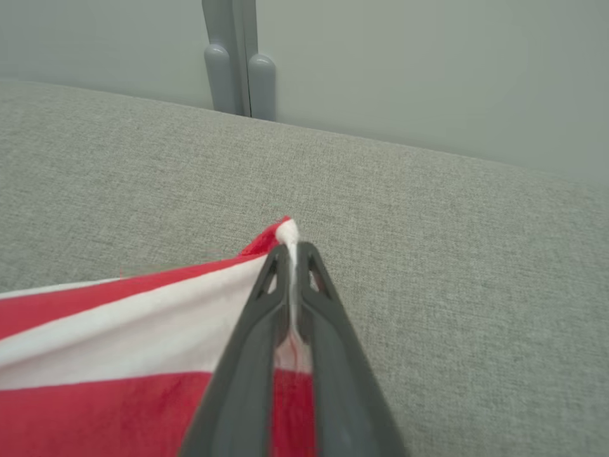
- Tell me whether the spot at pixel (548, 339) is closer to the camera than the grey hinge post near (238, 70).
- yes
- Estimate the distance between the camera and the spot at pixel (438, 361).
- 14.3 centimetres
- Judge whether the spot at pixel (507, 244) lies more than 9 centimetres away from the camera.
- yes
